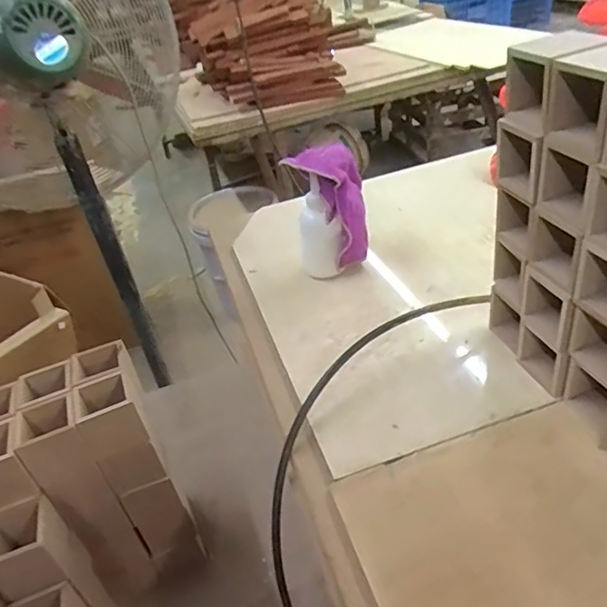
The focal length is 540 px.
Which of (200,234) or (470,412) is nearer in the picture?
(470,412)

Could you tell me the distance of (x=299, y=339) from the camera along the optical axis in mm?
672

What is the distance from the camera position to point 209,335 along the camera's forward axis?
1.979 m

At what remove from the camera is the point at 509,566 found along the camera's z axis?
1.344 ft

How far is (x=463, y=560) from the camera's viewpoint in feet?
1.380

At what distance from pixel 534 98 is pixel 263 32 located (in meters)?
1.138

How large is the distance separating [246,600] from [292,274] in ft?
1.411

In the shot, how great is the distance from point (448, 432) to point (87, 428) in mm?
367

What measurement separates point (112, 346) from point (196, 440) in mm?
304

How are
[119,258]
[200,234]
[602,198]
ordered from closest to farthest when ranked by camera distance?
[602,198]
[119,258]
[200,234]

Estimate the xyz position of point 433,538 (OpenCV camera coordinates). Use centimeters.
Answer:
(10.5, 19.0, 43.8)

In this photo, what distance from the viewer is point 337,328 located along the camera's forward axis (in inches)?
26.46

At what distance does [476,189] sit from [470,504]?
0.539 m

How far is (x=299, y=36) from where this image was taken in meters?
1.529

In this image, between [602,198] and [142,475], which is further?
[142,475]

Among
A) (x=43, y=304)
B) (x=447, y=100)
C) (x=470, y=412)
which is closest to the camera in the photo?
(x=470, y=412)

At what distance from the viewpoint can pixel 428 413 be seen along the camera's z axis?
1.771 ft

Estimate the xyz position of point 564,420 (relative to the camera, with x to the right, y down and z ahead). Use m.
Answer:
(0.246, 0.110, 0.511)

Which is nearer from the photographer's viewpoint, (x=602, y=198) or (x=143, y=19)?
(x=602, y=198)

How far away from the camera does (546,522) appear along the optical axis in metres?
0.433

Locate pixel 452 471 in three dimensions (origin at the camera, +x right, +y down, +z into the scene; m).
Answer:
(0.134, 0.151, 0.488)

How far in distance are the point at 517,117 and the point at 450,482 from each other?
0.331 meters

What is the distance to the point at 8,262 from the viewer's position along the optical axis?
1.605 m
